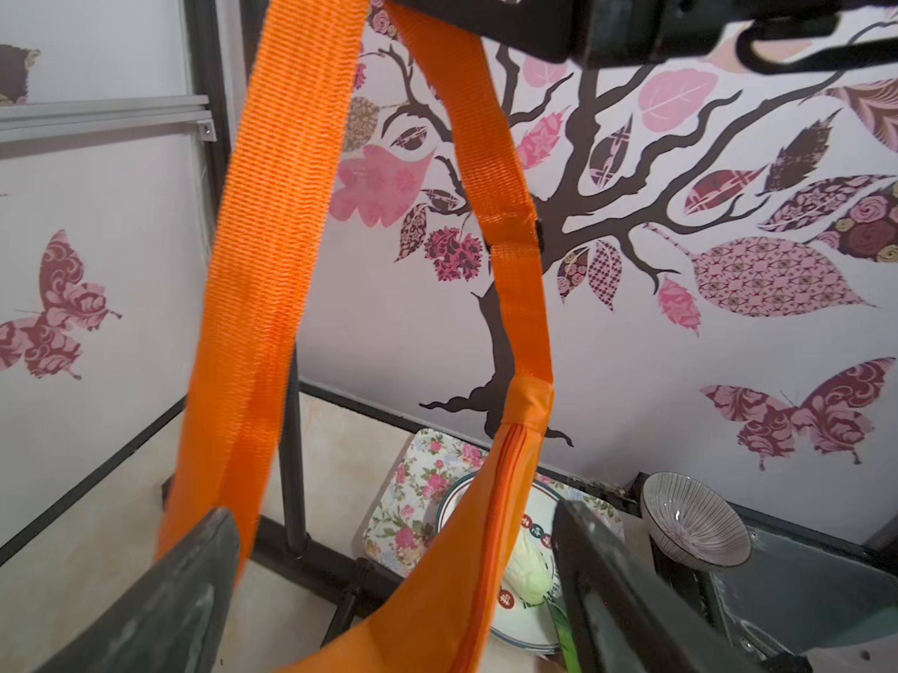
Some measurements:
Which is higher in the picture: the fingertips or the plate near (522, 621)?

The fingertips.

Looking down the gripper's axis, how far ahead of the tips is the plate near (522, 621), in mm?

Roughly 173 mm.

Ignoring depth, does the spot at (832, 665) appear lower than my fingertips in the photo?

Yes.

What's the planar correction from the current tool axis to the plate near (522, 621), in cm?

14.1 cm to the right / 38.6 cm down.

